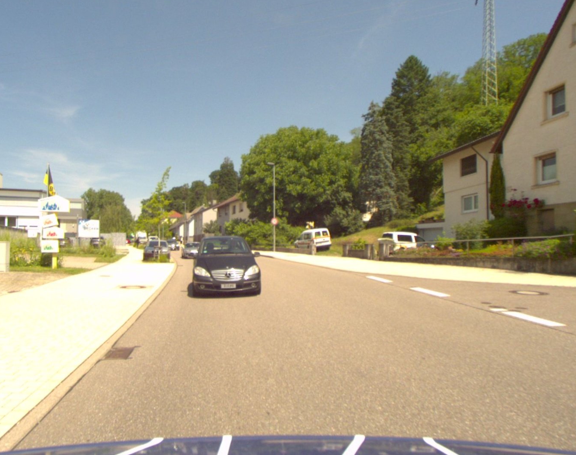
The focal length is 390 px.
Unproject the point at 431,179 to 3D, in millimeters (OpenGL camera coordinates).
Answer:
(14385, 4902, -44235)

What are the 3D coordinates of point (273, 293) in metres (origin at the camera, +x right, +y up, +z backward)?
(-0.51, -1.87, -11.03)

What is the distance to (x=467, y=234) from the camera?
18665mm

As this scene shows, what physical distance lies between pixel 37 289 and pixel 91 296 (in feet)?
7.70

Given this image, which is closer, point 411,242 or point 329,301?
point 329,301

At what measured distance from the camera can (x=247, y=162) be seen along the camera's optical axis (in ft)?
147

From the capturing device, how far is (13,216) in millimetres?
43537

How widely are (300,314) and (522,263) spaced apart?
10.4 meters

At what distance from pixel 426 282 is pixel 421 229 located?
2187cm

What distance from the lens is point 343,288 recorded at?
12.2 meters

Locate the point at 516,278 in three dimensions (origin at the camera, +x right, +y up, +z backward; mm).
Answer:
(7230, -1686, -14088)

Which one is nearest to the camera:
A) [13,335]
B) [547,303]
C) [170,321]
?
[13,335]

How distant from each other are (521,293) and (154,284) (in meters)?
10.8

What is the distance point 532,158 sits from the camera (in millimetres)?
20111

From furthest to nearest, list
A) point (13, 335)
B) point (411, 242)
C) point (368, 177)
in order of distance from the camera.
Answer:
point (368, 177) > point (411, 242) > point (13, 335)

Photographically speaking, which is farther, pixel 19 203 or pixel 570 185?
pixel 19 203

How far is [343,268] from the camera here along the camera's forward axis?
1847 centimetres

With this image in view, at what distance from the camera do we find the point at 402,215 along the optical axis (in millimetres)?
41697

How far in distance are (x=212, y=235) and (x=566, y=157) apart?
4891 cm

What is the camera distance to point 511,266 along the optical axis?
1550cm

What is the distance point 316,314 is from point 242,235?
35.3m

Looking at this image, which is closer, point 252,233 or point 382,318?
point 382,318

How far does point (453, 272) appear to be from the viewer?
1600 cm
